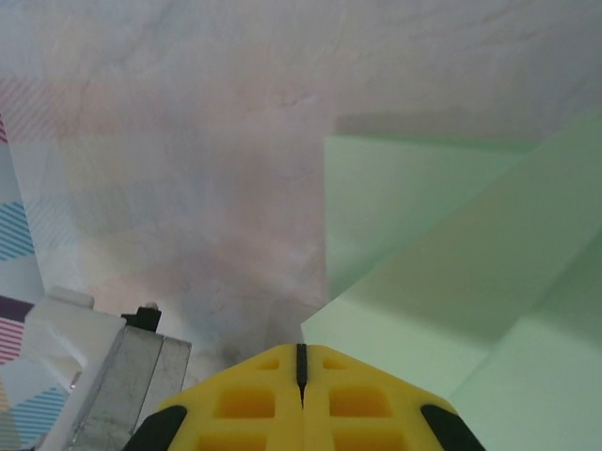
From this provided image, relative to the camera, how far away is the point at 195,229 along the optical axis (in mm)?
203

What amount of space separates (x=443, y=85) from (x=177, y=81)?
5.22 inches

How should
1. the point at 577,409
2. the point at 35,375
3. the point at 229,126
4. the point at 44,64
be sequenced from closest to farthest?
the point at 577,409, the point at 229,126, the point at 44,64, the point at 35,375

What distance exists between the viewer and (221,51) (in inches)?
6.01

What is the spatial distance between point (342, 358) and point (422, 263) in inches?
1.37

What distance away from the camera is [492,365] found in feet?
0.302

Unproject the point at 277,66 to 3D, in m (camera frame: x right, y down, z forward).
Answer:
(-0.007, -0.059, 0.134)

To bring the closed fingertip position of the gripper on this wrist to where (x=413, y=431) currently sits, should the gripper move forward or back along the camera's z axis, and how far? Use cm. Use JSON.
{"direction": "back", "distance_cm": 3.7}

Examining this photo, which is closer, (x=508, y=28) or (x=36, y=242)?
(x=508, y=28)

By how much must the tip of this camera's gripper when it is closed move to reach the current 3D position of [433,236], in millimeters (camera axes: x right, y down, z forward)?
(34, -33, 3)

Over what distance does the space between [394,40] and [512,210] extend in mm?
57

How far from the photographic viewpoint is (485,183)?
3.75 inches

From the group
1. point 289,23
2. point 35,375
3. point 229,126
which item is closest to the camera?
point 289,23

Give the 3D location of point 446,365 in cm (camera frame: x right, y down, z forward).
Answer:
(4.0, 3.7, 9.8)

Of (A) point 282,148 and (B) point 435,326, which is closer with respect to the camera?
(B) point 435,326

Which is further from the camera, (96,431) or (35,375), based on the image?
(35,375)

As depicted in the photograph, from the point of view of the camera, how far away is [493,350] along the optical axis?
3.54 inches

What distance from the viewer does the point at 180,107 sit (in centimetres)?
18.4

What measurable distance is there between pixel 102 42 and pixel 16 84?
0.240m

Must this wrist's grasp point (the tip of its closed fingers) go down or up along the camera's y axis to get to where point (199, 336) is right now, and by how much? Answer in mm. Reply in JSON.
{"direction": "down", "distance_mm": 34}

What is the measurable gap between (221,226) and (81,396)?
0.102 m

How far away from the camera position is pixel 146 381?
103 millimetres

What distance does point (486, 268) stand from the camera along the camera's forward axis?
0.282 feet

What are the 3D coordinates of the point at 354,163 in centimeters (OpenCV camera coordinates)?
(1.9, -2.1, 12.2)

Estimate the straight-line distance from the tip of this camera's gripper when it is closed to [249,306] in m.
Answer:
0.096

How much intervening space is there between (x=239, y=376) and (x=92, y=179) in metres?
0.277

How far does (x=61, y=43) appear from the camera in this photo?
27.0 cm
